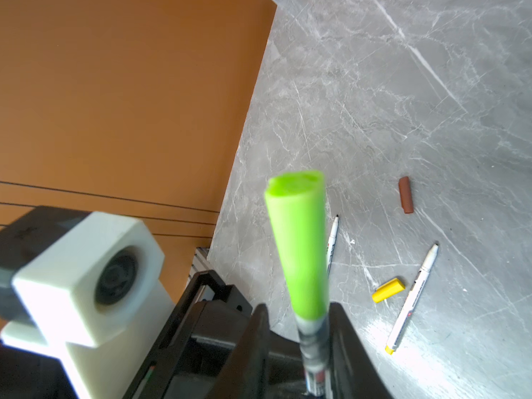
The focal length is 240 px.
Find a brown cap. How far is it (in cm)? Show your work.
Position in the image: (406, 194)
Endpoints: (403, 176), (408, 213)
Span in pixels = sqrt((408 - 403)^2 + (213 - 176)^2) = 37 px
True span ≈ 4.3 cm
Distance from the camera = focal length * true span / span in pixels = 240 * 4.3 / 37 = 27.9 cm
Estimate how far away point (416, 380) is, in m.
0.257
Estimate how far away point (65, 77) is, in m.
0.450
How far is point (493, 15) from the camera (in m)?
0.276
